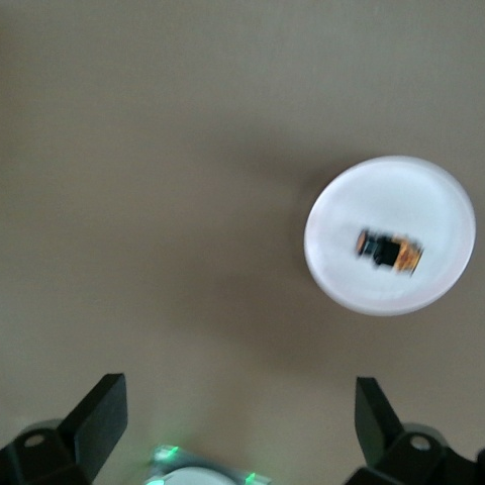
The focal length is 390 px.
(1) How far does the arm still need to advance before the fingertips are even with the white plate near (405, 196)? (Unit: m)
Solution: 0.276 m or so.
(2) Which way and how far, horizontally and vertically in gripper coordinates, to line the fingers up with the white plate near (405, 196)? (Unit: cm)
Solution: It's 16.2 cm right and 8.1 cm up in the gripper's frame.
